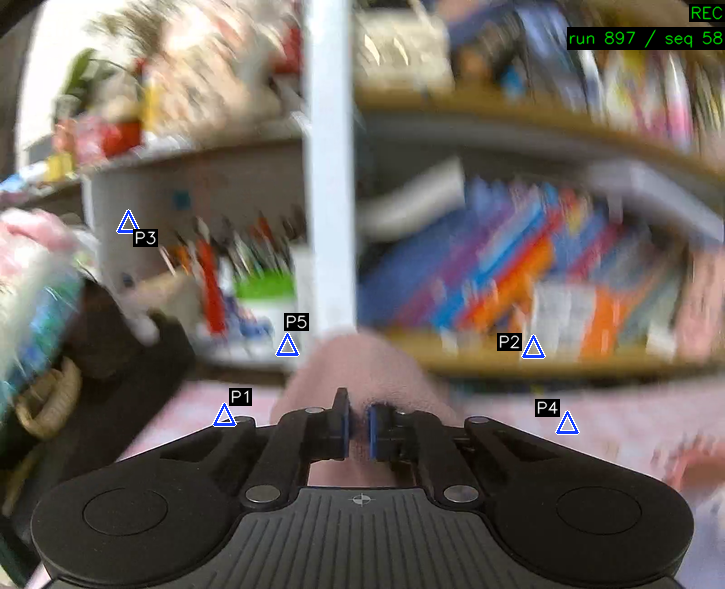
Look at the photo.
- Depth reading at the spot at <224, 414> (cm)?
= 34.2
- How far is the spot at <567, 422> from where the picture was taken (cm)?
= 31.5
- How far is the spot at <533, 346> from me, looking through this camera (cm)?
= 38.0
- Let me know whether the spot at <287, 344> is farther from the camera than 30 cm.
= Yes
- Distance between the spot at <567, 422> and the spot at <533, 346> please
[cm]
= 10.5
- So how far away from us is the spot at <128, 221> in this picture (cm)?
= 49.8
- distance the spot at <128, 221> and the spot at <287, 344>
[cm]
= 39.4
